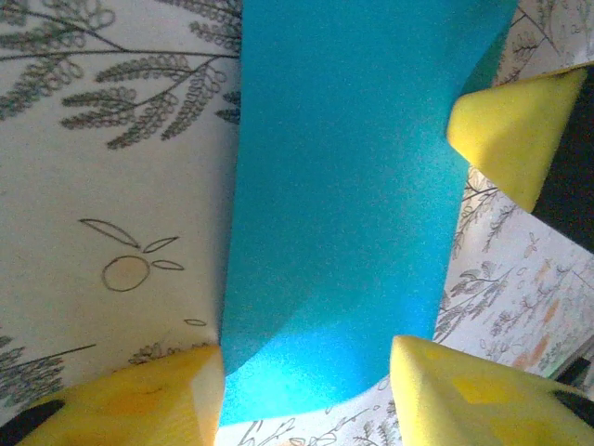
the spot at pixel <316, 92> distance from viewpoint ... 8.4 centimetres
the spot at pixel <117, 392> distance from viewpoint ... 7.0 centimetres
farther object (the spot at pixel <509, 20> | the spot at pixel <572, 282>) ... the spot at pixel <572, 282>
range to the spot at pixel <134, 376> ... 7.3 centimetres
